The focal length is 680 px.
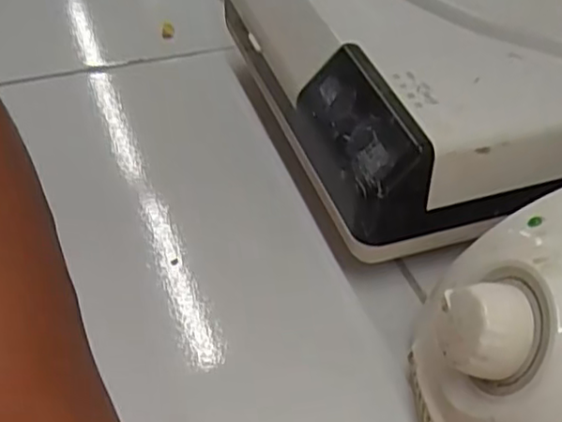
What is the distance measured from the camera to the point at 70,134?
89.8 centimetres

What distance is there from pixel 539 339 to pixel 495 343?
13mm

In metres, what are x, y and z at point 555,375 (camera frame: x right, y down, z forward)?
(0.075, 0.045, 0.175)

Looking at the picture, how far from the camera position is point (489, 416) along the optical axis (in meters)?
0.19

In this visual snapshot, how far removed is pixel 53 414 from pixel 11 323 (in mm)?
35

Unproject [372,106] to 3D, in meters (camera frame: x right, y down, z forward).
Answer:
(0.035, -0.039, 0.265)

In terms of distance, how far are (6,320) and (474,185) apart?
0.17 meters

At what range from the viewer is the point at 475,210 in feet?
0.87

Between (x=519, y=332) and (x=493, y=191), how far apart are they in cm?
9.0

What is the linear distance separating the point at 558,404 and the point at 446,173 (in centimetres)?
10.0

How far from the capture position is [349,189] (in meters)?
0.26

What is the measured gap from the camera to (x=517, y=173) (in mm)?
258

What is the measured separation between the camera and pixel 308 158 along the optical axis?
0.29m

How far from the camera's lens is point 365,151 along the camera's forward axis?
257 millimetres

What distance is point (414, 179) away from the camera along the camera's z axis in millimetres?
245

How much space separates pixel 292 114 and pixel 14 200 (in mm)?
117

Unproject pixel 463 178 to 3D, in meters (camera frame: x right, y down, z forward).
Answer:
(0.068, -0.012, 0.251)

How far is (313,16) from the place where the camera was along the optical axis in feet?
1.02
